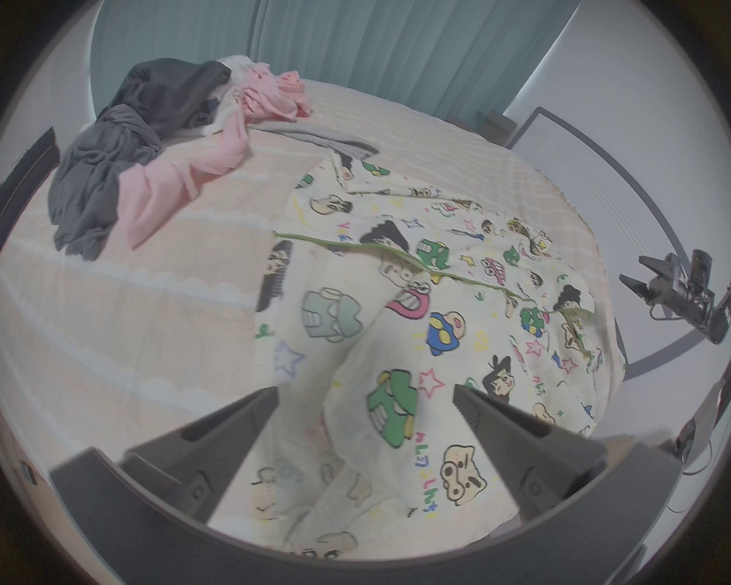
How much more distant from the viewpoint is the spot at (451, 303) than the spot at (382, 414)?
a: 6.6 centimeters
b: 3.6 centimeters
a

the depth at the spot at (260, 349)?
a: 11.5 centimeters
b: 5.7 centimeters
a

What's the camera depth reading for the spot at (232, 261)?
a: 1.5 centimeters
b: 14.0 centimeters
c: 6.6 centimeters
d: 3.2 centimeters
b

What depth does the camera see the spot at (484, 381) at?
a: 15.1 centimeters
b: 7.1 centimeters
a

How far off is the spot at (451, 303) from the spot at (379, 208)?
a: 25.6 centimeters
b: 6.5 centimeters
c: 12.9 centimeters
c

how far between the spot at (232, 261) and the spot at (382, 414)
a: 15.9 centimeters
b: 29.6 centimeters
a

